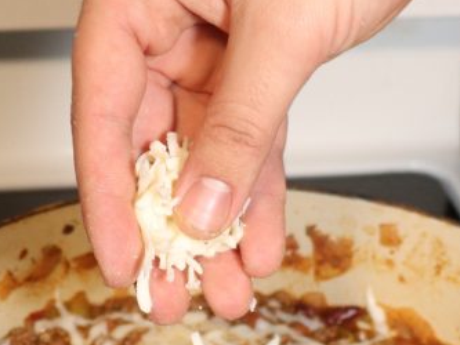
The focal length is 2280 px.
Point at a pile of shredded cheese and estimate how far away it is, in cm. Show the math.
Pixel: (165, 225)
Opposite edges: (156, 140), (189, 291)
Size in the image = √((189 - 156)² + (291 - 140)²) = 155 px
True size ≈ 6.3 cm
Distance from the camera = focal length × true size / size in the image = 2280 × 6.3 / 155 = 92.7 cm
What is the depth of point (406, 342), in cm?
108.8
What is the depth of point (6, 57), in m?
1.21
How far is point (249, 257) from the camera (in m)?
0.96
